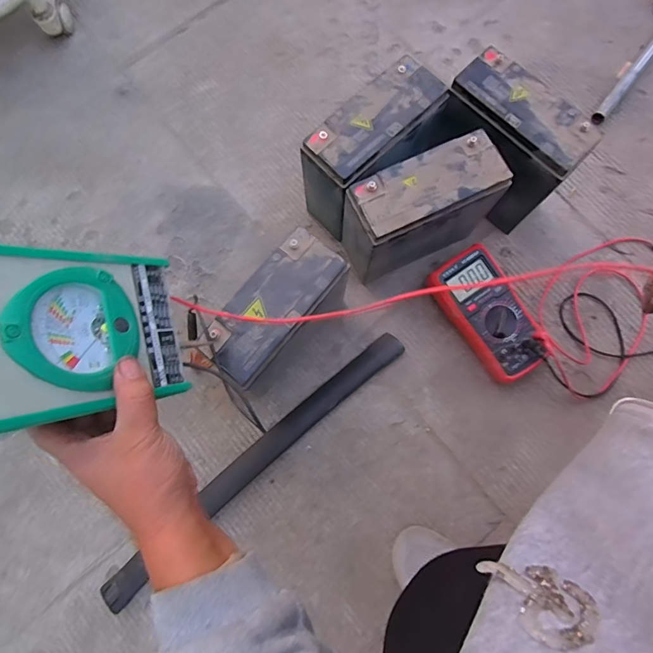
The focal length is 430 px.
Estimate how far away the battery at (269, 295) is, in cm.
52.8
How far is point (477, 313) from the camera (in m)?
0.563
